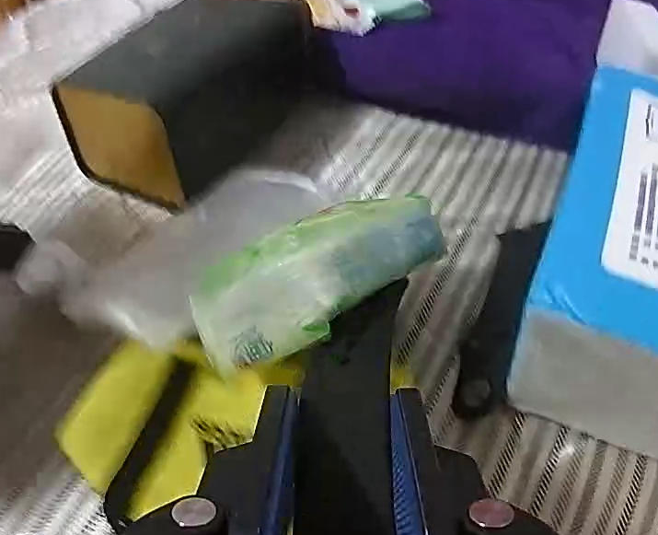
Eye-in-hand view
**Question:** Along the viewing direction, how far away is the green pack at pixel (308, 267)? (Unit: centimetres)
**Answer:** 13.6 centimetres

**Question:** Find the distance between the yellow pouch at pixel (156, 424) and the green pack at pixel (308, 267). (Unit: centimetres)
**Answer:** 7.6 centimetres

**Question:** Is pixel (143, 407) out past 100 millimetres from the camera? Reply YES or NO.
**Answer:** YES

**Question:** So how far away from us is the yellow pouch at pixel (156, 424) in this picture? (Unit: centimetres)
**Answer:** 16.7 centimetres

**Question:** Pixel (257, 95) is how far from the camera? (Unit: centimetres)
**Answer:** 26.9 centimetres

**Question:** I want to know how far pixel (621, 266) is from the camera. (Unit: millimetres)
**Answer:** 148 millimetres

